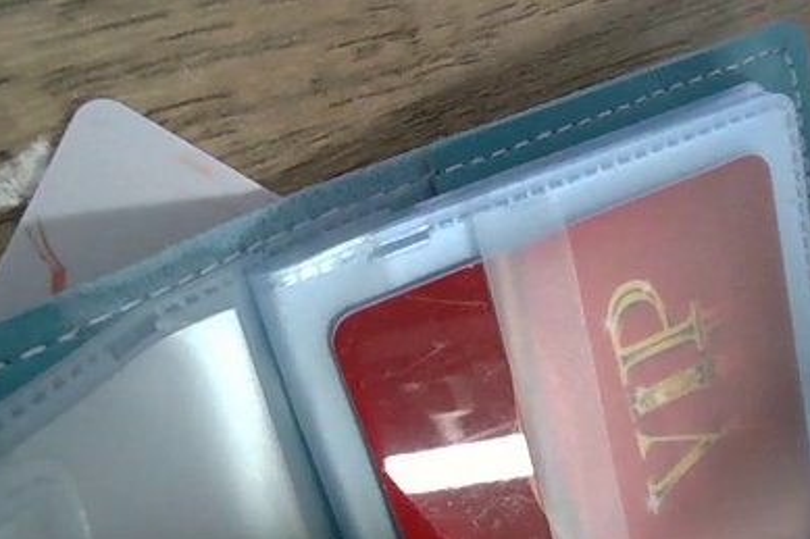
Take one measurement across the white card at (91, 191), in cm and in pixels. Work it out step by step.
Physical size ~ 1.3 cm
Edge pixels: (64, 130), (124, 265)
Apparent size = sqrt((124 - 64)**2 + (265 - 130)**2) = 148 px
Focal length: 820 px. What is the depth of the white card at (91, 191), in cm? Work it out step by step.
Distance = focal length * physical size / apparent size = 820 * 1.3 / 148 = 7.2 cm
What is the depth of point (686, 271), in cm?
9.3
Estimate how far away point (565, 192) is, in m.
0.084
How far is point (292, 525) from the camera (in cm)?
8.3
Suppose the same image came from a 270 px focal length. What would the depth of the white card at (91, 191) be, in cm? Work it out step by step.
Distance = focal length * physical size / apparent size = 270 * 1.3 / 148 = 2.4 cm
